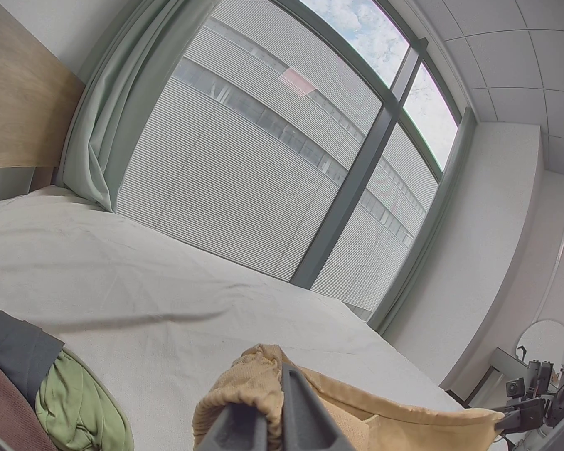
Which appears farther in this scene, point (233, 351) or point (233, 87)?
point (233, 87)

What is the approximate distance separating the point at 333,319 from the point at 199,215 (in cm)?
91.4

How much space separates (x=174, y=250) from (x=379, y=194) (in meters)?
1.51

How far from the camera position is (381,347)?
3.204 feet

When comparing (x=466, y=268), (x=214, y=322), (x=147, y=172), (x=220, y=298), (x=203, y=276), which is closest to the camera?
(x=214, y=322)

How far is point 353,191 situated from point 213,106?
3.420 feet

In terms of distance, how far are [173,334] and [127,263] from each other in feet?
0.97

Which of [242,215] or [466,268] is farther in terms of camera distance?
[466,268]

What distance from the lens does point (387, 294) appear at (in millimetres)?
1850

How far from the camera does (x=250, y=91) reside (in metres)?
1.12

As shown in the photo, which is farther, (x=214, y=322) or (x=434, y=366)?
(x=434, y=366)

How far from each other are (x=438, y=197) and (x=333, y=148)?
1.25 meters

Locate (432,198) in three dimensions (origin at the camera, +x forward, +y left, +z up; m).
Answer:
(2.040, -1.584, 0.328)

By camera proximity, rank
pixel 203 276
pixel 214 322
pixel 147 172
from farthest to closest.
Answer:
pixel 147 172 → pixel 203 276 → pixel 214 322

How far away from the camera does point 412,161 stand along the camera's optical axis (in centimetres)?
180.8

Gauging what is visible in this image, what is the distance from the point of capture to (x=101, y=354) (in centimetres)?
22.6

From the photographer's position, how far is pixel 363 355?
0.77 metres

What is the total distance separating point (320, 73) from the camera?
131.6cm

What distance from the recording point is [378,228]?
1718mm

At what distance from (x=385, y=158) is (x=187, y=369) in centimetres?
182.9

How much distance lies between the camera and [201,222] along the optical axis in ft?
3.72

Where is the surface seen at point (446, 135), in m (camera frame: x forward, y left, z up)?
(2.043, -1.847, 1.067)

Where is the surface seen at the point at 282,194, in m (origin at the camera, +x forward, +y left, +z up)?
(1.355, -0.003, 0.194)
